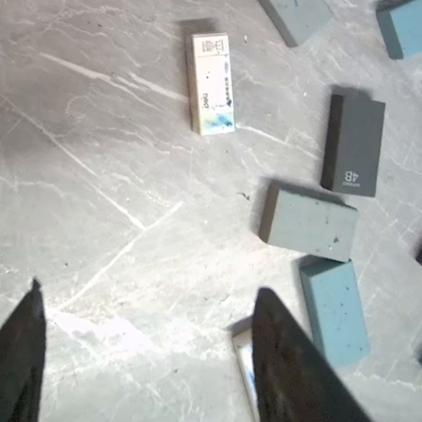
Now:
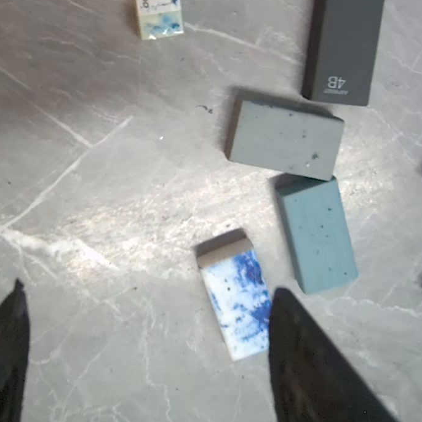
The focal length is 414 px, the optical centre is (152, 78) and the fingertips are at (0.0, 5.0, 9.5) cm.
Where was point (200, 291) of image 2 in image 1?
[235, 371]
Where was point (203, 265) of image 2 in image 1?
[239, 344]
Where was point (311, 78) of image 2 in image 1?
[332, 172]
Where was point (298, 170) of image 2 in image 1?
[322, 253]
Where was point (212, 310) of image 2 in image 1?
[245, 391]
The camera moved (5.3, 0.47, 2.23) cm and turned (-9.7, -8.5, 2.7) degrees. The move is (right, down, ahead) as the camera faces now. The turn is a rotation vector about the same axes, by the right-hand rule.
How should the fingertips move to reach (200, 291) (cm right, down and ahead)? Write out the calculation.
Same point in image 1: (235, 371)
Lens distortion: small
With the camera's turn undone = (235, 371) rotated by (9.7, 8.5, -2.7) degrees = (301, 280)
Parallax in x = 301 - 200 = 101 px
Pixels from centre = 301 - 152 = 149 px
Depth = (focal length × move right - pixels from centre × move ahead) / parallax = (414 × 5.3 - 149 × 2.23) / 101 = (2194.2 - 332.27) / 101 = 1861.93 / 101 = 18.4 cm
Right of the camera ≈ 2.2 cm
Down from the camera ≈ 8.9 cm
Offset = (right, down, depth) - fingertips = (2.2, 8.9, 18.4) - (0.0, 5.0, 9.5) = (2.2, 3.9, 8.9) cm
Between the fingers? no
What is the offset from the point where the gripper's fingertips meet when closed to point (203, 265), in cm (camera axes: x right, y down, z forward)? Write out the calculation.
Same point in image 1: (239, 344)
Lens distortion: small
With the camera's turn undone = (239, 344) rotated by (9.7, 8.5, -2.7) degrees = (305, 257)
Parallax in x = 305 - 203 = 102 px
Pixels from centre = 305 - 152 = 153 px
Depth = (focal length × move right - pixels from centre × move ahead) / parallax = (414 × 5.3 - 153 × 2.23) / 102 = (2194.2 - 341.19) / 102 = 1853.01 / 102 = 18.2 cm
Right of the camera ≈ 2.3 cm
Down from the camera ≈ 7.7 cm
Offset = (right, down, depth) - fingertips = (2.3, 7.7, 18.2) - (0.0, 5.0, 9.5) = (2.3, 2.7, 8.7) cm
Between the fingers? no
